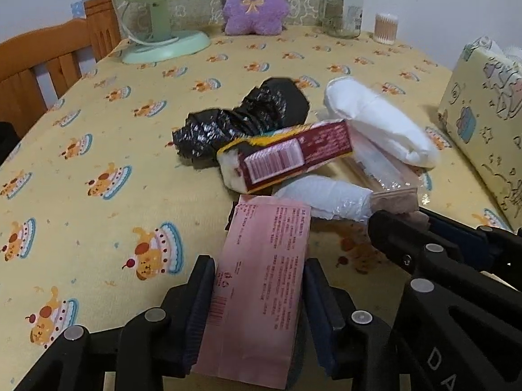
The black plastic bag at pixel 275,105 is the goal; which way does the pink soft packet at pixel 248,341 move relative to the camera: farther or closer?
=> Farther.
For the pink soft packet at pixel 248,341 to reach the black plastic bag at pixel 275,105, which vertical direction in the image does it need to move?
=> Up.
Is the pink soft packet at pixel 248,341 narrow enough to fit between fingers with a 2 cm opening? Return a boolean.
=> False
